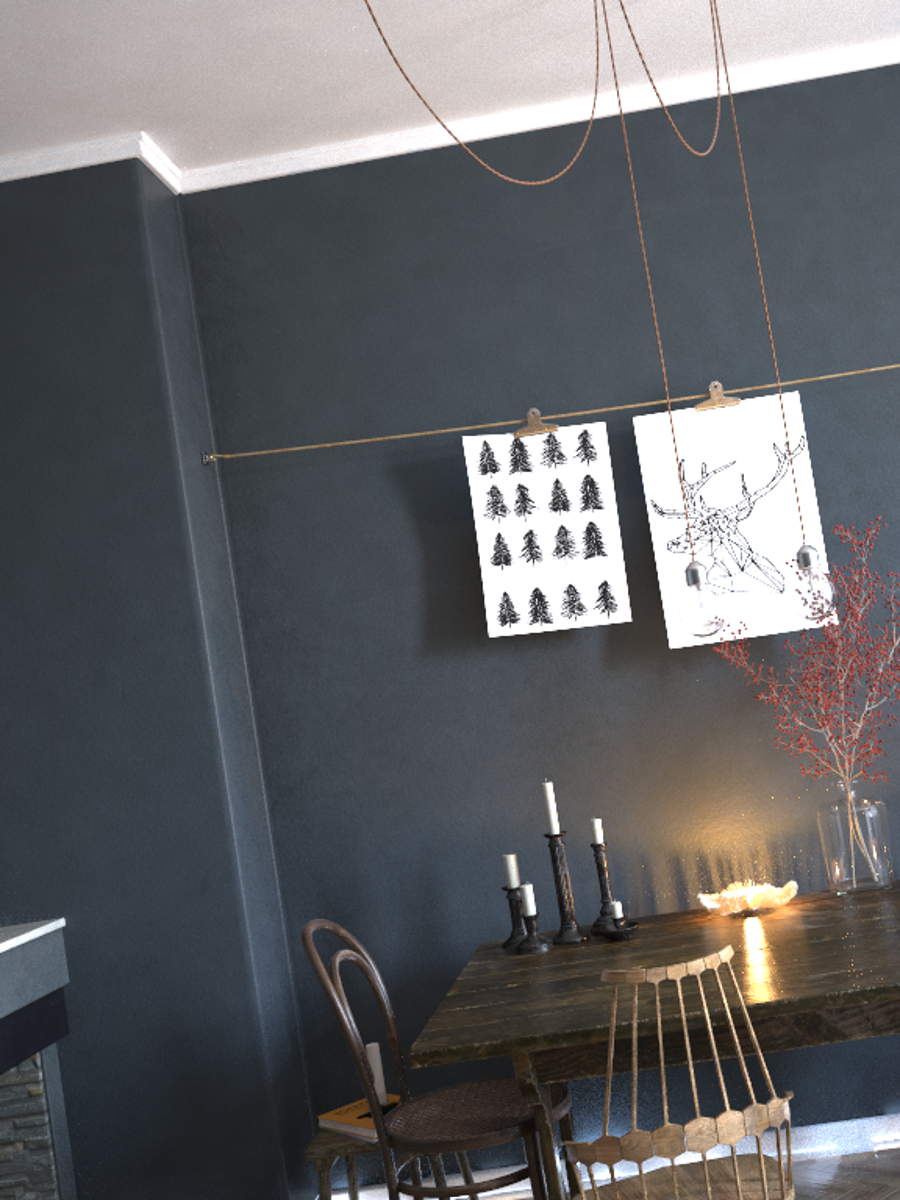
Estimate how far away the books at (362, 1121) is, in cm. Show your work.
Edge pixels: (318, 1118), (399, 1103)
Physical size: about 21.4 cm
Apparent size = sqrt((399 - 318)^2 + (1118 - 1103)^2) = 82 px
Focal length: about 1390 px
Depth = focal length * physical size / apparent size = 1390 * 21.4 / 82 = 362.8 cm
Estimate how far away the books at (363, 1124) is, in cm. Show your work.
Edge pixels: (321, 1114), (394, 1114)
Physical size: about 19.2 cm
Apparent size = 394 - 321 = 73 px
Depth = focal length * physical size / apparent size = 1390 * 19.2 / 73 = 365.6 cm
